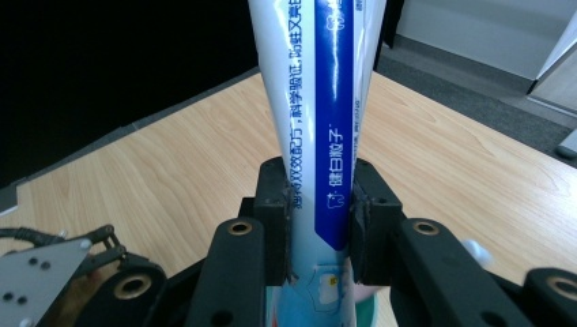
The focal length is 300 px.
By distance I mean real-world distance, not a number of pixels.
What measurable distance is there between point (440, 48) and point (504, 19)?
29.2cm

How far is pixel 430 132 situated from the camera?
402 millimetres

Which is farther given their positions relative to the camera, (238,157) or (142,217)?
(238,157)

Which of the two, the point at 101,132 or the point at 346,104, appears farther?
the point at 101,132

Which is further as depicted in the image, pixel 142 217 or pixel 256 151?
pixel 256 151

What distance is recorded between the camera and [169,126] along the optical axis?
46.3 cm

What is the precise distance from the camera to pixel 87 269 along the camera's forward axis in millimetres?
251

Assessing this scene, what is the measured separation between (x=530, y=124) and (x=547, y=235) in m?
1.217

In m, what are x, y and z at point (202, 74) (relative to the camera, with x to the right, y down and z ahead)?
(-0.205, -0.212, 0.706)

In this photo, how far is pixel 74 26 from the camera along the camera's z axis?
50.8cm

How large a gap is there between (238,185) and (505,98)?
146.4cm

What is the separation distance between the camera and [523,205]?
0.317m

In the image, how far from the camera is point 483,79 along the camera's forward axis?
1414 millimetres

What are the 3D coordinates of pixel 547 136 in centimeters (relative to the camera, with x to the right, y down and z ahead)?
(103.7, -10.4, 117.2)

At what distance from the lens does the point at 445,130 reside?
15.83 inches

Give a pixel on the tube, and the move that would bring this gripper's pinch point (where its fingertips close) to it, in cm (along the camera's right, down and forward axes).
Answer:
[320, 136], offset (0.0, -1.3, -3.5)

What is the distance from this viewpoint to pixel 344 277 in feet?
0.278

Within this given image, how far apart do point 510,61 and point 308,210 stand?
1638 mm
